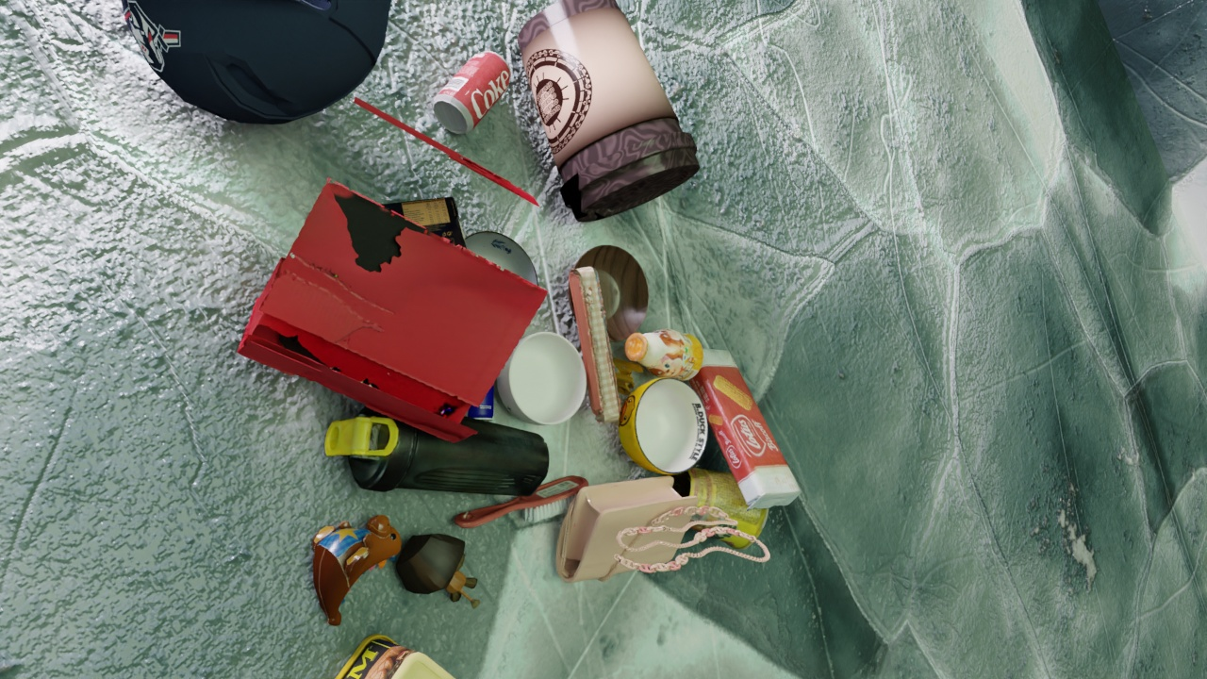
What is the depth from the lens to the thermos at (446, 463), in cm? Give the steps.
Opposite edges: (325, 445), (548, 468)
Physical size across the view ≈ 23.0 cm
Size in the image = √((548 − 325)² + (468 − 445)²) = 224 px
Focal length ≈ 870 px
Distance from the camera = focal length × physical size ÷ size in the image = 870 × 23.0 ÷ 224 = 89.3 cm
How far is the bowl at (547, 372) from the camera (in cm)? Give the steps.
Opposite edges: (541, 331), (541, 425)
Physical size across the view ≈ 10.7 cm
Size in the image = 425 − 331 = 94 px
Distance from the camera = focal length × physical size ÷ size in the image = 870 × 10.7 ÷ 94 = 99.0 cm
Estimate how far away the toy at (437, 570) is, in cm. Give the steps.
Opposite edges: (399, 579), (477, 579)
Physical size across the view ≈ 8.0 cm
Size in the image = 477 − 399 = 78 px
Distance from the camera = focal length × physical size ÷ size in the image = 870 × 8.0 ÷ 78 = 89.2 cm
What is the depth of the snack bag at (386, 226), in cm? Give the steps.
Opposite edges: (346, 228), (460, 228)
Physical size across the view ≈ 11.9 cm
Size in the image = 460 − 346 = 114 px
Distance from the camera = focal length × physical size ÷ size in the image = 870 × 11.9 ÷ 114 = 90.8 cm
